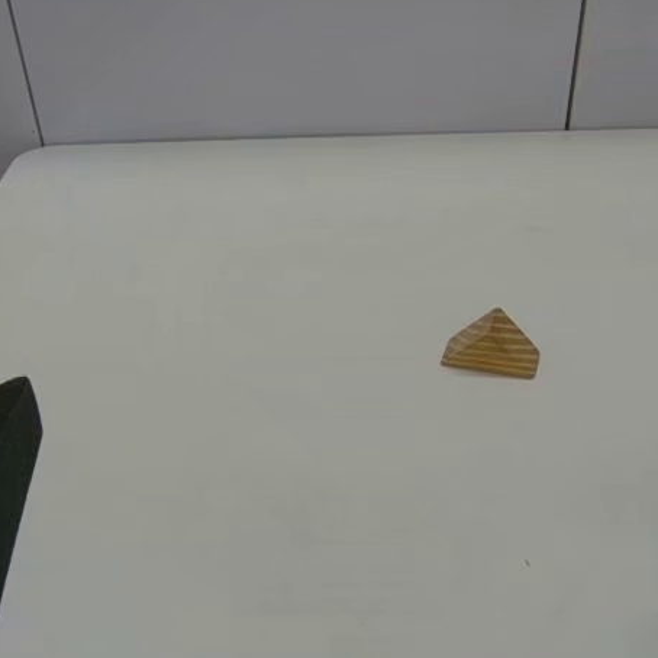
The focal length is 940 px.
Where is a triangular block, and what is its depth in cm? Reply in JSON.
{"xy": [492, 350], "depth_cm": 48.0}
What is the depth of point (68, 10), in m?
0.64
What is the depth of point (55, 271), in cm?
56.7
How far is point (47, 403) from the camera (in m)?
0.47
